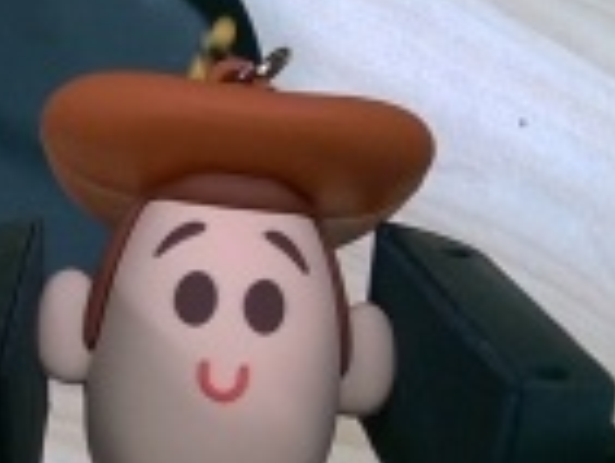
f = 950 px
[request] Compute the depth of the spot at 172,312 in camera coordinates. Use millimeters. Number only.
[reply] 90
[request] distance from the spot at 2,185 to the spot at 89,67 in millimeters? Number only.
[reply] 52
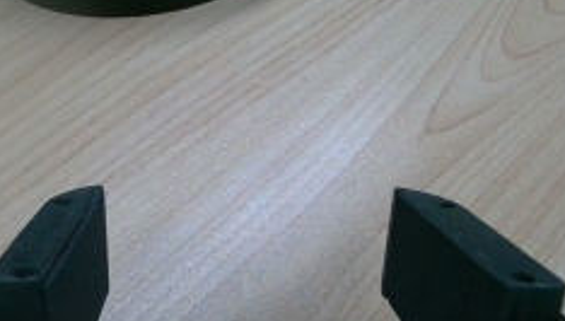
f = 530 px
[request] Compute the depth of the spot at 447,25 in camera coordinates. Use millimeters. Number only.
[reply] 199
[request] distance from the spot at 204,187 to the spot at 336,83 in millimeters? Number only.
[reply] 59
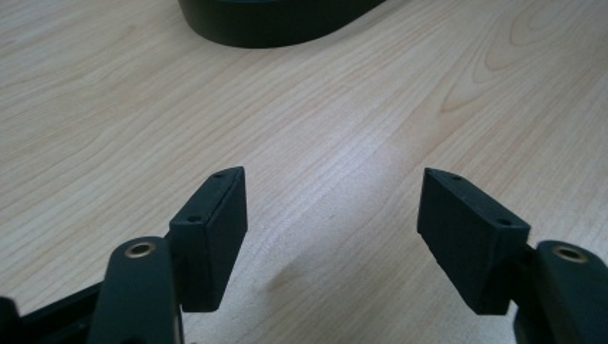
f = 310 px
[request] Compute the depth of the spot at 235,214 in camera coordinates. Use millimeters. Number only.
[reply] 91
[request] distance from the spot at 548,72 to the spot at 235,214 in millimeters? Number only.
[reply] 189
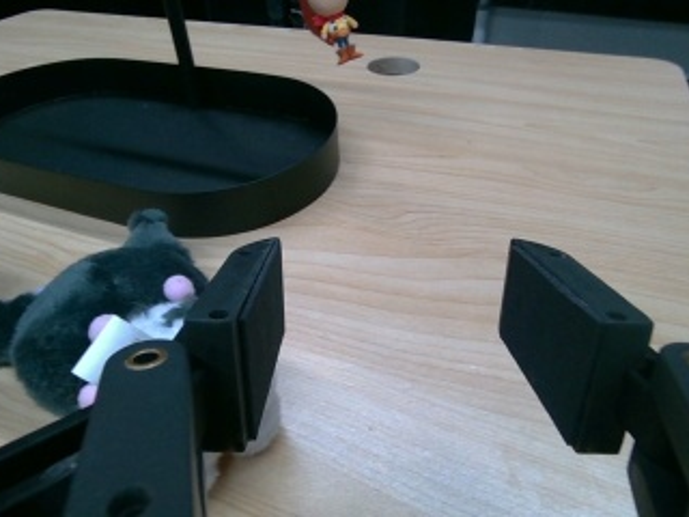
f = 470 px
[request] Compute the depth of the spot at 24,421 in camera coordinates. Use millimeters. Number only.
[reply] 180
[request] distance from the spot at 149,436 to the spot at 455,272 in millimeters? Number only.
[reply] 192
